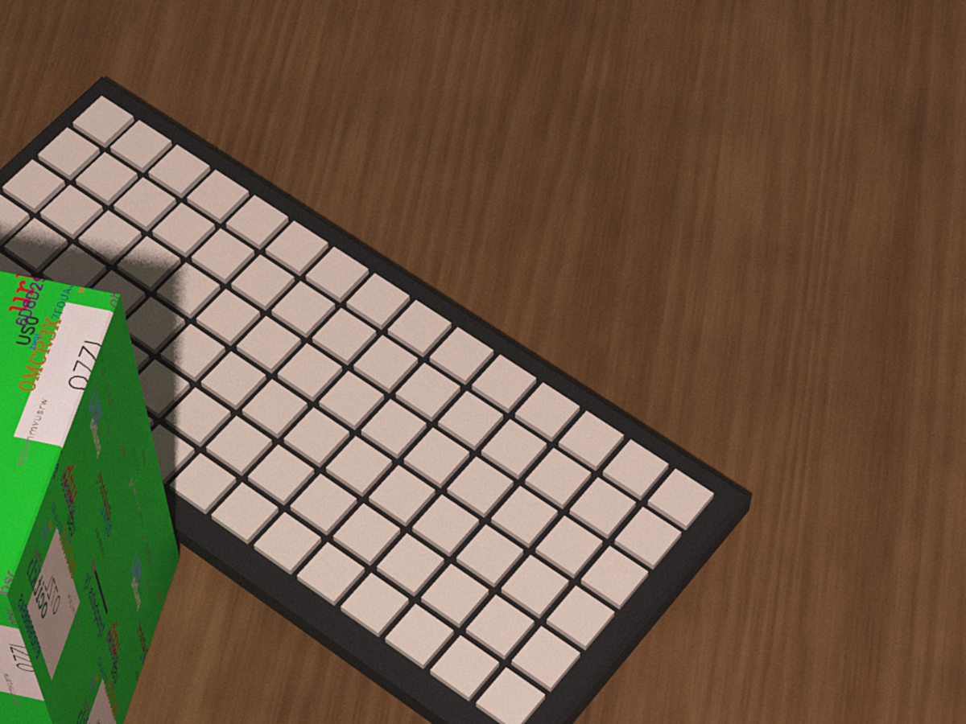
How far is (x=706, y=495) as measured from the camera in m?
0.876

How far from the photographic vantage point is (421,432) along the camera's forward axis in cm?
89.3

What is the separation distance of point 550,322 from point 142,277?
148mm

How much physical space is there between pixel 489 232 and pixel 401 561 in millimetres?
152

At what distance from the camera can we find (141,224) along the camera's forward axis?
93.9 centimetres

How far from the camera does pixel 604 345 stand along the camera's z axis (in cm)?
92.9

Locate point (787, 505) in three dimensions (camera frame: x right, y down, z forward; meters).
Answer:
(0.106, 0.050, 0.893)

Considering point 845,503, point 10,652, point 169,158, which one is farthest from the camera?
point 169,158

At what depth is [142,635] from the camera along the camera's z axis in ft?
2.792

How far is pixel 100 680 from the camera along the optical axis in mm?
809

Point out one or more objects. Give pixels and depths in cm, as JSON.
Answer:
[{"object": "keyboard", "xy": [364, 430], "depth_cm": 89.0}]

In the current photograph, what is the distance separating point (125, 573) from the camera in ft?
2.669

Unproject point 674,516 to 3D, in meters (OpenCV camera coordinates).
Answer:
(0.065, 0.052, 0.871)

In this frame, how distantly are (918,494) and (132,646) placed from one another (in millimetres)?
275

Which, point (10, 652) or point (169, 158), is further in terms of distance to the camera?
point (169, 158)

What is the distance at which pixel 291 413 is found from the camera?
0.894 metres

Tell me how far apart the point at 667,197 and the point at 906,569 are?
17.5 centimetres

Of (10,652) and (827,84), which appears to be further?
(827,84)
